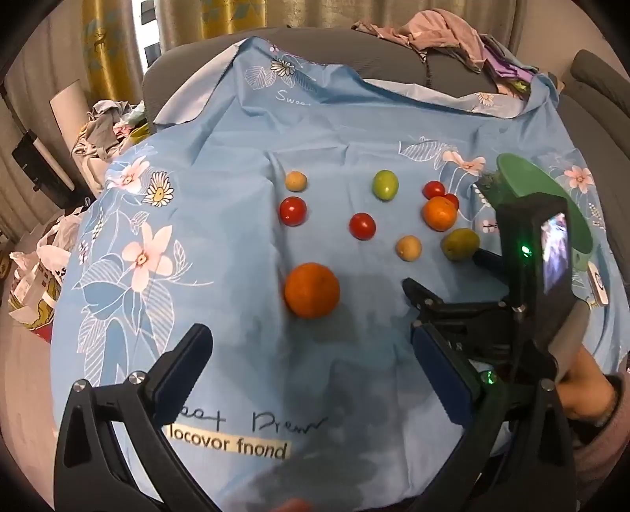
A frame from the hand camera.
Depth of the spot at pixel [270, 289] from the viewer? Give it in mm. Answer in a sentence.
Its depth is about 187 mm.

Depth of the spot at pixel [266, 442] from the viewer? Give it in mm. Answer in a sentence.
Its depth is about 134 mm.

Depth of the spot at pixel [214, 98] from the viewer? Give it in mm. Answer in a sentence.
Its depth is about 438 mm.

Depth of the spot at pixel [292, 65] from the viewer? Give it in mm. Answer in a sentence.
Its depth is about 403 mm.

